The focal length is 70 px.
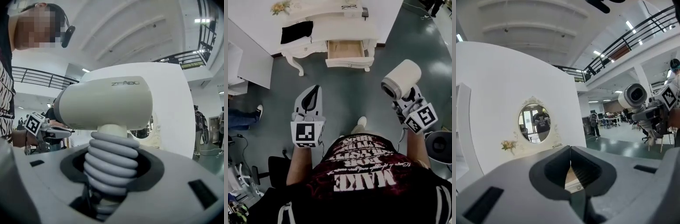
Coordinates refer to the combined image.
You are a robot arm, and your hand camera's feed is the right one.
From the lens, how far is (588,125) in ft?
13.533

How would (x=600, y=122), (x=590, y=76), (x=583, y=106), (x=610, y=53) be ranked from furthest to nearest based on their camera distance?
(x=600, y=122) > (x=583, y=106) > (x=590, y=76) > (x=610, y=53)

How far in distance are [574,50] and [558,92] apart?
4639 mm

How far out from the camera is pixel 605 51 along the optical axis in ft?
7.886

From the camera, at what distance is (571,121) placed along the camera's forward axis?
120.4 centimetres

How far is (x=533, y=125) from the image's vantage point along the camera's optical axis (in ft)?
3.127

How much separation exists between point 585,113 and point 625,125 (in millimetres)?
3317

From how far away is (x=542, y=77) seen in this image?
1.072 m

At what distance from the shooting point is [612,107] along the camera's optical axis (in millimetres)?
5850

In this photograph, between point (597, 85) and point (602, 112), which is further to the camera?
point (602, 112)

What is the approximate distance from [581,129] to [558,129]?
465 millimetres

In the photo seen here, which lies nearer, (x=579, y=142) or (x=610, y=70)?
(x=579, y=142)

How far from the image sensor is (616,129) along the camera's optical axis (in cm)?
452.0

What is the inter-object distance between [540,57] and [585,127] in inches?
226.52

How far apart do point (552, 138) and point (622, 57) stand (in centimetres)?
307.6

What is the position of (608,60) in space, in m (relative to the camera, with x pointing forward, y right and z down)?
(2.498, 1.748, -2.238)

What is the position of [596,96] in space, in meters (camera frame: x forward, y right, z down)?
(5.197, 2.194, -1.184)

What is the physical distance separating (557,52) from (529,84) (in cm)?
501.5

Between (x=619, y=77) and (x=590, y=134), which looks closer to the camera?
(x=619, y=77)

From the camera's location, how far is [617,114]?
16.823 feet

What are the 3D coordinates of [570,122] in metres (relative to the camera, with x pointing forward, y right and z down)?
(1.192, 0.036, 0.180)

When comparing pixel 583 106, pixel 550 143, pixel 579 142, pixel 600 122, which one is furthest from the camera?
pixel 600 122

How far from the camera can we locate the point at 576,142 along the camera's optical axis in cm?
118.6
